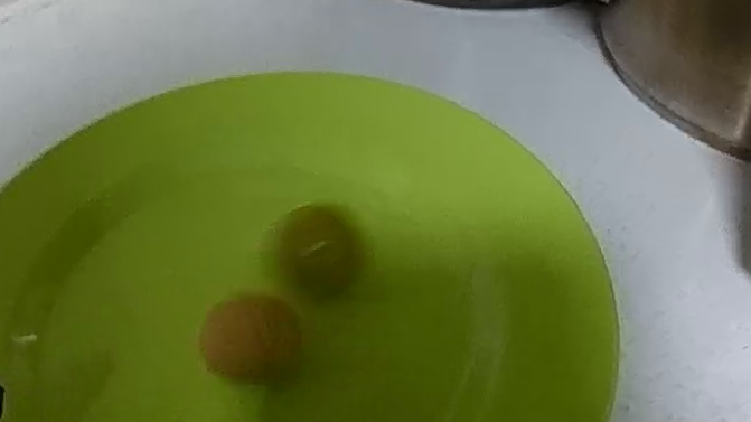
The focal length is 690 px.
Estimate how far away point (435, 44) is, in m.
0.314
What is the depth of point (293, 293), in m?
0.220
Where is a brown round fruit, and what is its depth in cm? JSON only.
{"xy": [250, 338], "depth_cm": 19.8}
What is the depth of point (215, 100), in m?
0.271
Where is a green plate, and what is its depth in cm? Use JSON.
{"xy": [473, 338], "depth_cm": 19.7}
